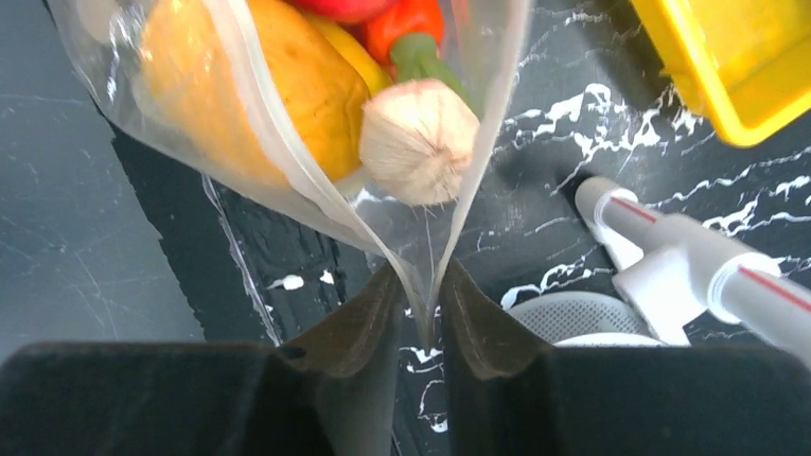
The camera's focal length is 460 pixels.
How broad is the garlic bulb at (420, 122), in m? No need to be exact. 0.04
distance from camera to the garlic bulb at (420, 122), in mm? 153
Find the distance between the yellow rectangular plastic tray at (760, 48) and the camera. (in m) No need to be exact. 0.34
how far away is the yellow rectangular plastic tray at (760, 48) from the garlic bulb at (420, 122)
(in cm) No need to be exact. 33
